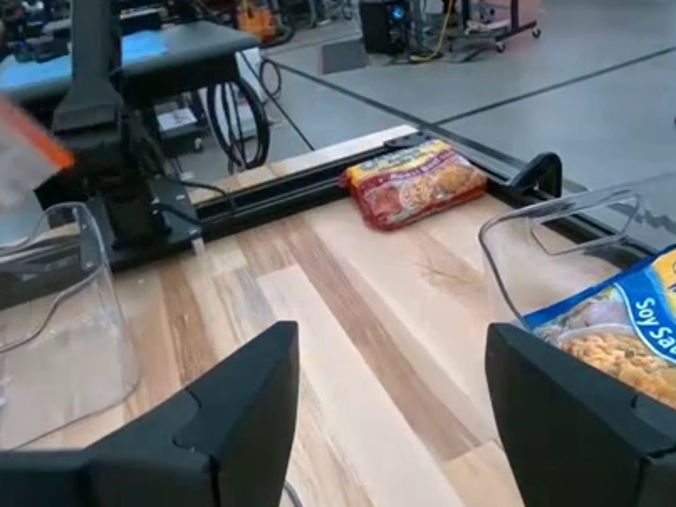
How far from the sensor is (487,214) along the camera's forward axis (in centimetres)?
57.8

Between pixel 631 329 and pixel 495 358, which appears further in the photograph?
pixel 631 329

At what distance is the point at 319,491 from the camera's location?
1.054 ft

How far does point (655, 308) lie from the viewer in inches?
11.85

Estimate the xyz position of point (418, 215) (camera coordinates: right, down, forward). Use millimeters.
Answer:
(87, -40, 582)

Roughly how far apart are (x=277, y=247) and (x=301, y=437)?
0.27 meters

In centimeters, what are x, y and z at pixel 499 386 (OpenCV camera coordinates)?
(2.9, 2.4, 9.7)

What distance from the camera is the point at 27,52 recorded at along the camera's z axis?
100.1 cm

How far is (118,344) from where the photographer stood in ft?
1.54

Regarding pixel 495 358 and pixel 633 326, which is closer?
pixel 495 358

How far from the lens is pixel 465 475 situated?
313 mm

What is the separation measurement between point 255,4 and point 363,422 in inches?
203.41

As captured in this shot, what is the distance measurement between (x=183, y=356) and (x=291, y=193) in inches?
11.06

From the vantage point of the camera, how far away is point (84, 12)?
562 mm

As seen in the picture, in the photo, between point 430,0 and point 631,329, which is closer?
point 631,329

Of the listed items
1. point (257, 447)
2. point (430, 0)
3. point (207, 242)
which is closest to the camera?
point (257, 447)

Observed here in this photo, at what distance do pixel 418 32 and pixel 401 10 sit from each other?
0.778 feet

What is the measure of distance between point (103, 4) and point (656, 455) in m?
0.64

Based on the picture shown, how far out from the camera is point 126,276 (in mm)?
592

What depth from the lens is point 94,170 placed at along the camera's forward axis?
1.784 ft

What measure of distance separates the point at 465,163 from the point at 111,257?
396 millimetres

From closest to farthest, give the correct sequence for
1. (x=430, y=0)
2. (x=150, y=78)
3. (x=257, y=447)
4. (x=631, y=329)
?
(x=257, y=447) < (x=631, y=329) < (x=150, y=78) < (x=430, y=0)

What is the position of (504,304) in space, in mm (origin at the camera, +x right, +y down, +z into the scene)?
(136, 42, 442)
